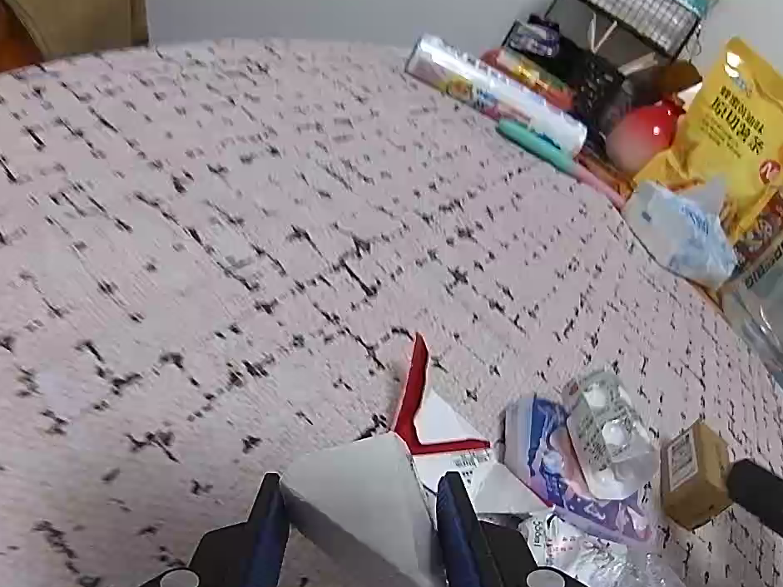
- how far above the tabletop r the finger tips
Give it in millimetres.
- approximately 26 millimetres
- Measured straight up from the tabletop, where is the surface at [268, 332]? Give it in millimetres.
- approximately 0 millimetres
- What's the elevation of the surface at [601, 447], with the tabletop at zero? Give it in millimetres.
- approximately 34 millimetres
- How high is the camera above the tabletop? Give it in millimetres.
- approximately 138 millimetres
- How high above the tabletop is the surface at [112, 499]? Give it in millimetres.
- approximately 0 millimetres
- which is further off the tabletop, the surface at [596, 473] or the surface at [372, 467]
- the surface at [372, 467]
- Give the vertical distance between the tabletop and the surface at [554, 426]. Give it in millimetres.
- approximately 20 millimetres
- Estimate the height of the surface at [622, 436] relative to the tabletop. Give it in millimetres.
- approximately 41 millimetres
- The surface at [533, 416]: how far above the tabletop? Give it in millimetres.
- approximately 18 millimetres
